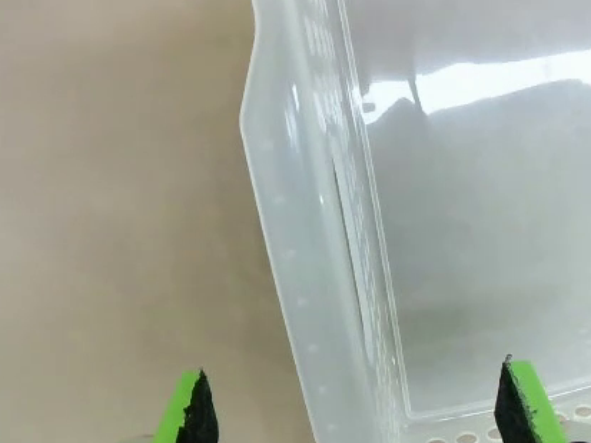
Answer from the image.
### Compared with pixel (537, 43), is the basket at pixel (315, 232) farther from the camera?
Nope.

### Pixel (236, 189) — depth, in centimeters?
About 16.7 centimeters.

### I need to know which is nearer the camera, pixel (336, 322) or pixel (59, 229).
Pixel (336, 322).

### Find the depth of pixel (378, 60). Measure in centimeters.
About 15.1 centimeters.

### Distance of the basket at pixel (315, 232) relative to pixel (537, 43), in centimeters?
About 10.5 centimeters.

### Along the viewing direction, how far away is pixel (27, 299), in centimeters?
About 18.8 centimeters.

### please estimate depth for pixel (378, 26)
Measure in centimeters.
About 14.8 centimeters.

